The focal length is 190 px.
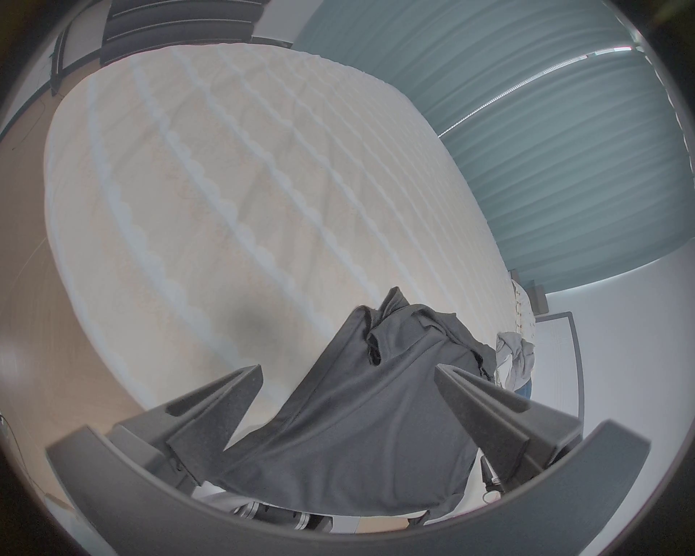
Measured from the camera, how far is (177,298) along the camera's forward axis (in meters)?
0.11

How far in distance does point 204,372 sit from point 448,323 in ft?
1.17

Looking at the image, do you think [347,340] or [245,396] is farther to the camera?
[347,340]

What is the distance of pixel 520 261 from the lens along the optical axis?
128.4cm

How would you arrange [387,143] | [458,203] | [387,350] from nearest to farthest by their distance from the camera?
1. [387,350]
2. [387,143]
3. [458,203]

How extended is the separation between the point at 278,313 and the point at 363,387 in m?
0.12

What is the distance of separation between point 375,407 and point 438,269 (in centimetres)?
27.7

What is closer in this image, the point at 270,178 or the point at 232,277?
the point at 232,277

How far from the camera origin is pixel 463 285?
42.5cm

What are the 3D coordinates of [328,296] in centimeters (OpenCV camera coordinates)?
(-1.8, 1.9, 19.3)

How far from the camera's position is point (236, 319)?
0.14 meters

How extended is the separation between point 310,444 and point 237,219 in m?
0.22

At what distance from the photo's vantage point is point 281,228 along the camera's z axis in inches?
6.96

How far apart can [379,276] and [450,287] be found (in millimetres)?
221

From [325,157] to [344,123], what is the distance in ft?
0.43

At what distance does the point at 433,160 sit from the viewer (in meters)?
0.59

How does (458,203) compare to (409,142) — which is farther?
(458,203)

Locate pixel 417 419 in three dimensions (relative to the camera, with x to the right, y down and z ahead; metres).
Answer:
(0.101, 0.202, 0.220)

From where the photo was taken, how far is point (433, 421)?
0.784 ft

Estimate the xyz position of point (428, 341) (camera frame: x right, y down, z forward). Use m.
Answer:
(0.124, 0.097, 0.264)

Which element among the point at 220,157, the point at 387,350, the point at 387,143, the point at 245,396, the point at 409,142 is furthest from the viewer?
the point at 409,142

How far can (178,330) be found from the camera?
0.352ft

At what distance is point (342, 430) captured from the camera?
0.512 ft
